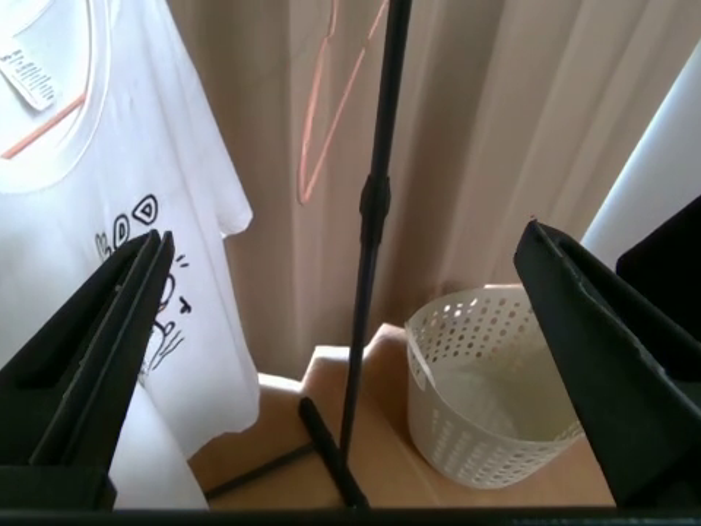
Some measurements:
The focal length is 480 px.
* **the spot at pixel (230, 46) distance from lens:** 63.4 centimetres.
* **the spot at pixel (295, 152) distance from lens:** 74.6 centimetres.
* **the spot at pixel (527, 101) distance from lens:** 98.4 centimetres.
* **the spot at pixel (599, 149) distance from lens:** 125.4 centimetres.
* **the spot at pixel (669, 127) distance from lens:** 126.8 centimetres.
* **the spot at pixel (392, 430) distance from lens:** 124.1 centimetres.
